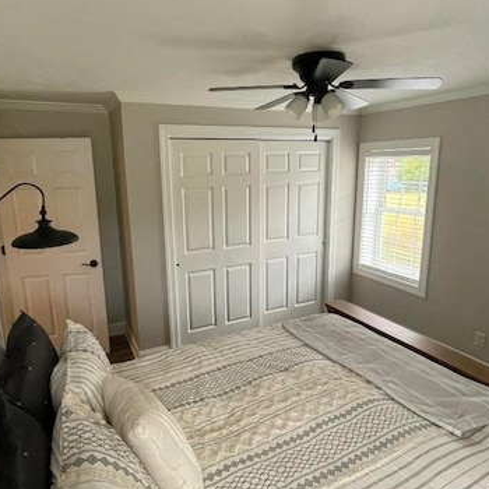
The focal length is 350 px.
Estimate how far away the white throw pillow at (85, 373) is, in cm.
140.8
